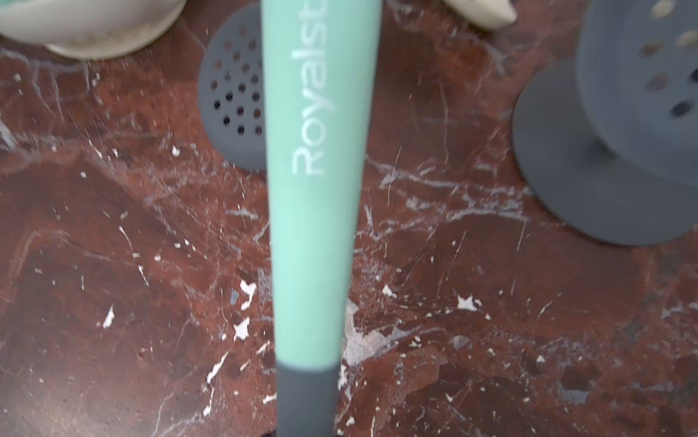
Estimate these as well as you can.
Check whether the distance from the camera to the spot at pixel (239,176) exceeds 10 cm.
=> yes
does the spot at pixel (351,197) sit further than 3 cm away from the lens
=> yes
What's the depth to the spot at pixel (312,280) in cm? Tell me briefly.
=> Its depth is about 7.0 cm.
Of the spot at pixel (633,100) and the spot at pixel (383,313), which sits deeper in the scene? Tell me briefly.
=> I'd go with the spot at pixel (383,313).
When you look at this photo, can you tell me which of the two, the spot at pixel (251,114) or the spot at pixel (173,41), is positioned farther away from the camera that took it? Tell me briefly.
=> That would be the spot at pixel (173,41).
